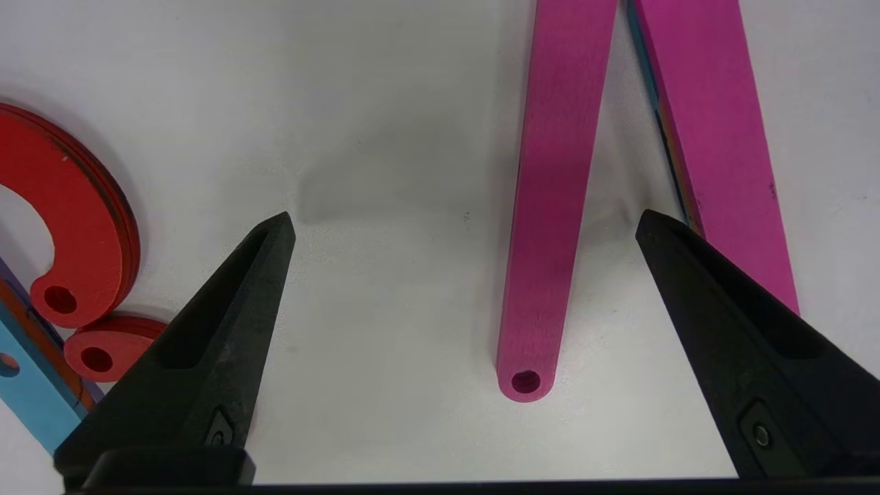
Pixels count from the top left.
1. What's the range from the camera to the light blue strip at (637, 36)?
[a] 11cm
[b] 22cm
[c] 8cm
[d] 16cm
a
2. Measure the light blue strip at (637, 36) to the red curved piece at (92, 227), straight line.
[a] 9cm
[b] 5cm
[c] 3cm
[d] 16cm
d
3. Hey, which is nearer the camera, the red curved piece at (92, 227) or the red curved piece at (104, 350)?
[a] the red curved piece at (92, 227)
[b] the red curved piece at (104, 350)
a
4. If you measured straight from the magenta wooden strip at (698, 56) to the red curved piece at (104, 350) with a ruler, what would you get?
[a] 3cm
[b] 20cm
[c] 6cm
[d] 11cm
b
